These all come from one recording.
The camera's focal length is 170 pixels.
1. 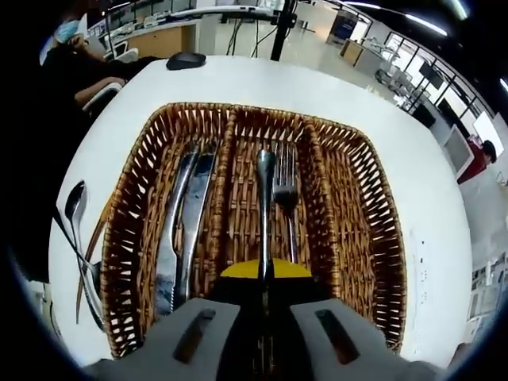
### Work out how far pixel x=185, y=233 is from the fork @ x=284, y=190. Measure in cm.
10.3 centimeters

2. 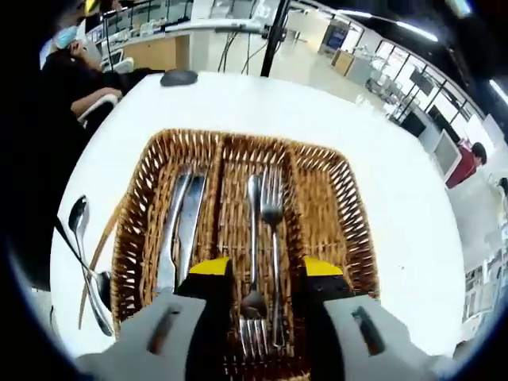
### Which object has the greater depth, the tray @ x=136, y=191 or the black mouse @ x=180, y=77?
The black mouse

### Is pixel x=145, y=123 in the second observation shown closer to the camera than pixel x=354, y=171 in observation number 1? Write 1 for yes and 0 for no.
0

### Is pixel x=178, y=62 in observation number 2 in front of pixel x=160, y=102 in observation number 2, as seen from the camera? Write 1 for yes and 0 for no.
0

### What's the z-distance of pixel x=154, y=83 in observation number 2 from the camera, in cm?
31.8 centimeters

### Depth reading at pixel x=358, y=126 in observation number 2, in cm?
38.9 centimeters

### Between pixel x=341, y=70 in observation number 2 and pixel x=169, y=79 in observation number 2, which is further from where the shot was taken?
Pixel x=341, y=70 in observation number 2

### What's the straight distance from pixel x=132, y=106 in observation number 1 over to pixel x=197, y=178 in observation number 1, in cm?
22.1 centimeters

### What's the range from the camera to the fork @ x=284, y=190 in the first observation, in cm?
16.3 centimeters

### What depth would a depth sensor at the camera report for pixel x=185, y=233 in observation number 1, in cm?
13.4 centimeters

